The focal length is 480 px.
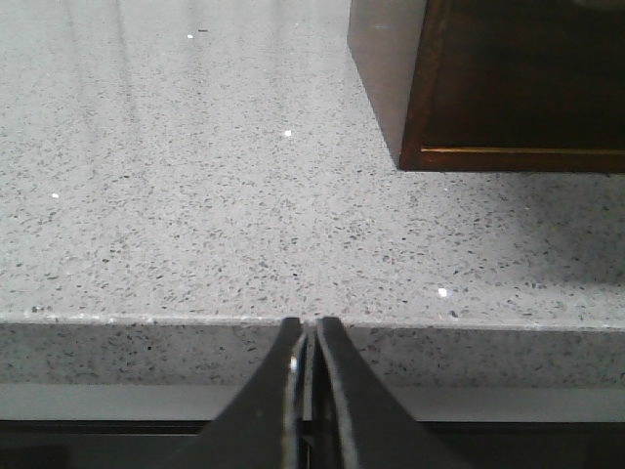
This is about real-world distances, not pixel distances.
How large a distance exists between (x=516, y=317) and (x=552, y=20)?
0.142 metres

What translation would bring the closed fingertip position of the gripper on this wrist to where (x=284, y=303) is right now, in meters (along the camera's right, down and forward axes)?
(-0.011, 0.001, 0.069)

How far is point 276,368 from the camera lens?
0.086m

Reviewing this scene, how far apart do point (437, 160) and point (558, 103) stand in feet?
0.219

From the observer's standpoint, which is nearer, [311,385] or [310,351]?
[311,385]

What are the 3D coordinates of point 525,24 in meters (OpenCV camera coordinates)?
(0.100, -0.090, 0.229)

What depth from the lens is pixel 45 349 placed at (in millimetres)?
180

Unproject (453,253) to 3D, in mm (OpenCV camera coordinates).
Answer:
(62, 17, 215)

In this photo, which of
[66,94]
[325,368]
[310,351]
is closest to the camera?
[325,368]

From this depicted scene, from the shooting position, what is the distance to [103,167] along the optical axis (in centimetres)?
26.1

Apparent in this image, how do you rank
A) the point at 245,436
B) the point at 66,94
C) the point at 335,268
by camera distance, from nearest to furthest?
the point at 245,436 < the point at 335,268 < the point at 66,94

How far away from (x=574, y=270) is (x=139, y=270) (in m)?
0.184

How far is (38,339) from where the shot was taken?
0.583 feet

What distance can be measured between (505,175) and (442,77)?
6.9cm

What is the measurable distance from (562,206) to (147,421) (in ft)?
0.722

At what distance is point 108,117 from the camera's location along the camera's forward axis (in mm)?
312

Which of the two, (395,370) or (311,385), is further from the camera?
(395,370)

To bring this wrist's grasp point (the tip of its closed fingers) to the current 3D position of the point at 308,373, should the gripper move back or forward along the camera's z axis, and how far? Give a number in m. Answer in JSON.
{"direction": "back", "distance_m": 0.019}

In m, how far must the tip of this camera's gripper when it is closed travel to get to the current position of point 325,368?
0.029

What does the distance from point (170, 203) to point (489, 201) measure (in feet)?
0.529

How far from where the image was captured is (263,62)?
1.358ft

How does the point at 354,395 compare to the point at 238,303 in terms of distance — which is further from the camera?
the point at 238,303

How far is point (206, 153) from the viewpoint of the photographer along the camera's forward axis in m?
0.279

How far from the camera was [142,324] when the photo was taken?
17.6cm

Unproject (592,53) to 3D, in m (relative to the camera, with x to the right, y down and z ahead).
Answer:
(0.137, -0.079, 0.239)

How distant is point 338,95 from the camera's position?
0.362 m

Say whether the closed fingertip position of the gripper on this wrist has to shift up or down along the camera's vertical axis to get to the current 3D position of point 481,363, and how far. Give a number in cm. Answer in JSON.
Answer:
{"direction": "down", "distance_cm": 2.6}
